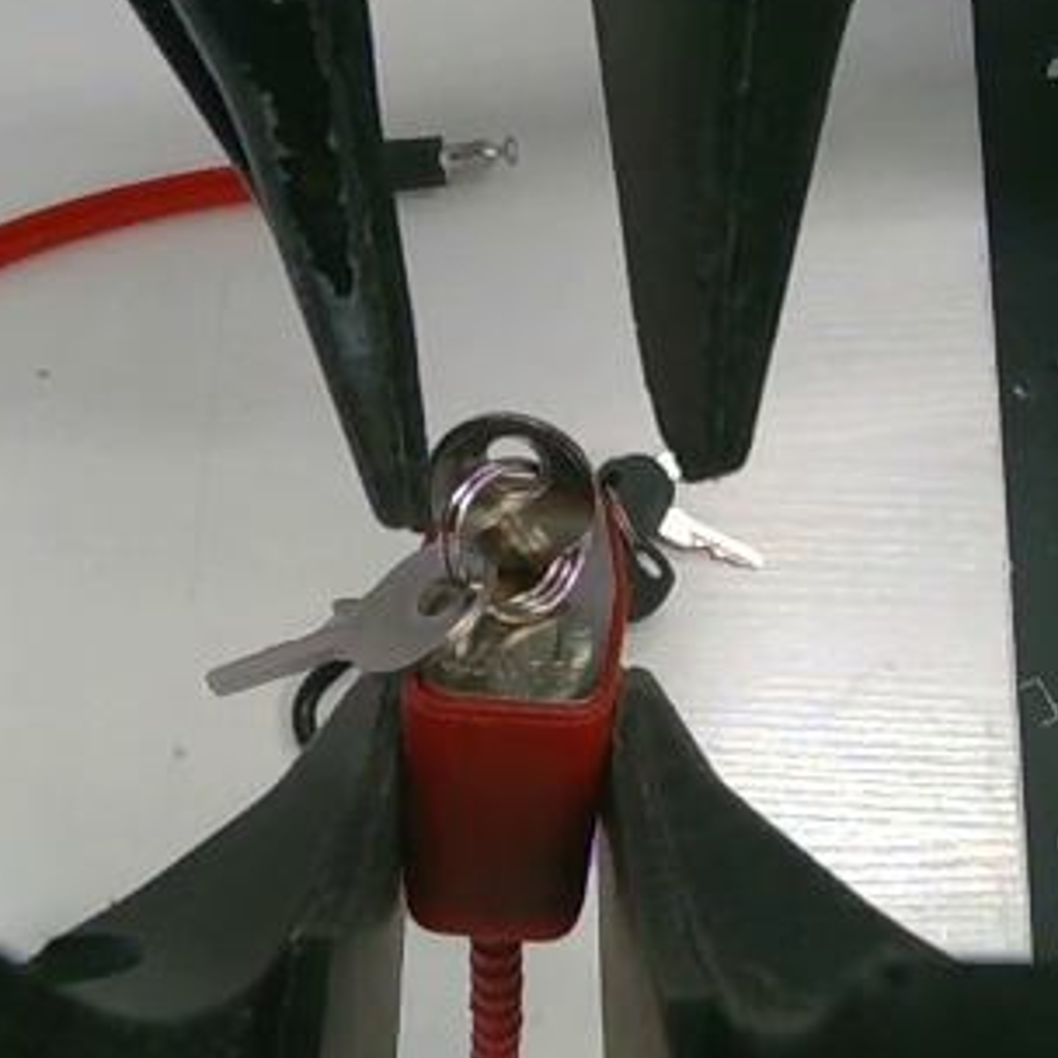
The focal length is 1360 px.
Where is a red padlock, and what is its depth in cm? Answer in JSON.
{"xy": [509, 739], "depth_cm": 11.1}
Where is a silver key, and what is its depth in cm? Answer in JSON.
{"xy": [384, 628], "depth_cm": 11.5}
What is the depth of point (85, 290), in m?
0.432
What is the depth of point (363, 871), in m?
0.096
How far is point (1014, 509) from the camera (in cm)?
40.3
